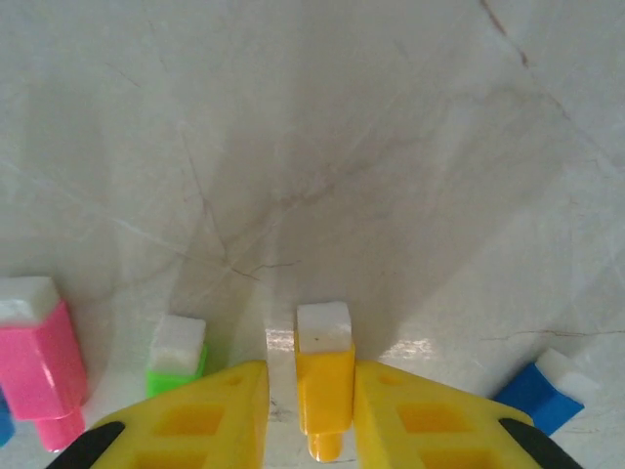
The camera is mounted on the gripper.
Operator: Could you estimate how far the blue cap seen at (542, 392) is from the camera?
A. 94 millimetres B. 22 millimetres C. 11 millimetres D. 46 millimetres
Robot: A
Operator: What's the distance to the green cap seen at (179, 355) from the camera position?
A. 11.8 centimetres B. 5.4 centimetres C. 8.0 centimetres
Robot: C
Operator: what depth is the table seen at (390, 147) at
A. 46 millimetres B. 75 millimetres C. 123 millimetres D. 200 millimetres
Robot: B
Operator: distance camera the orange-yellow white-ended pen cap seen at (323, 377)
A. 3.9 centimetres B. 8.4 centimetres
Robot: B
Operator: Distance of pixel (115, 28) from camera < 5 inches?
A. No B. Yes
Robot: B
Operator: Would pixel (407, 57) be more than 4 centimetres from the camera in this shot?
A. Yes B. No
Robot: A
